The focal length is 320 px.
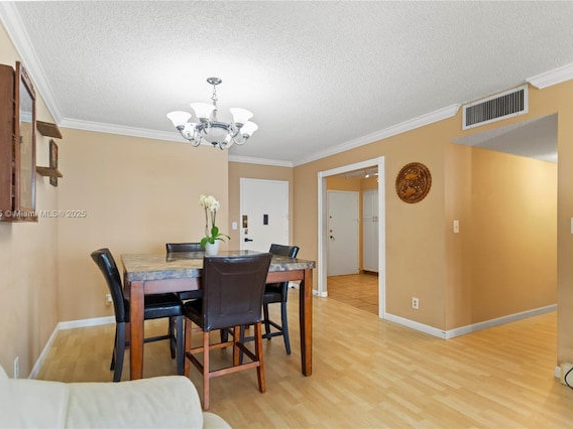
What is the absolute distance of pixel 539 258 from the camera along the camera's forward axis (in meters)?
4.18

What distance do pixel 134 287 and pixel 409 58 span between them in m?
2.34

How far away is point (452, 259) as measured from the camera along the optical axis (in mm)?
3332

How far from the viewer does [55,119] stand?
3.27 m

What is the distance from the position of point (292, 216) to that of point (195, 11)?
4.28 m

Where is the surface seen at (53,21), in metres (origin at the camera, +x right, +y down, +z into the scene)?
(-1.33, -1.10, 1.80)

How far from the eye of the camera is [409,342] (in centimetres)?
312

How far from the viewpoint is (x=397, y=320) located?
374 cm

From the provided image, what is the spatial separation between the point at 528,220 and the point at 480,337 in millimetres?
1745

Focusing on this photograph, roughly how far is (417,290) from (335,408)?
1955 millimetres

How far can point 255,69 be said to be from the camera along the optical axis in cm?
237

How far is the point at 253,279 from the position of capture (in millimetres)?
2045

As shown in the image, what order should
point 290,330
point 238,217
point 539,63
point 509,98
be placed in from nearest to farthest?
1. point 539,63
2. point 509,98
3. point 290,330
4. point 238,217

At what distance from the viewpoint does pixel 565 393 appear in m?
2.22

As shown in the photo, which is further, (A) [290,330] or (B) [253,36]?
(A) [290,330]

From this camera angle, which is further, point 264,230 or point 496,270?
point 264,230

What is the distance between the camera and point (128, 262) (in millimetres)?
2337

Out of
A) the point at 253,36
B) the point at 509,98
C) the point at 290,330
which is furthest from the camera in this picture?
the point at 290,330

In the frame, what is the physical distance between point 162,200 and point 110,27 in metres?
2.39

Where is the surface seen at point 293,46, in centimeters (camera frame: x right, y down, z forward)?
(4, -108, 207)

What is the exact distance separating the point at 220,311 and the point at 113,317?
2.43 m

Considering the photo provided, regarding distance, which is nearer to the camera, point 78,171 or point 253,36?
point 253,36

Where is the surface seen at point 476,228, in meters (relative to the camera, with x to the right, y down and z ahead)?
(2.06, 0.15, 3.53)
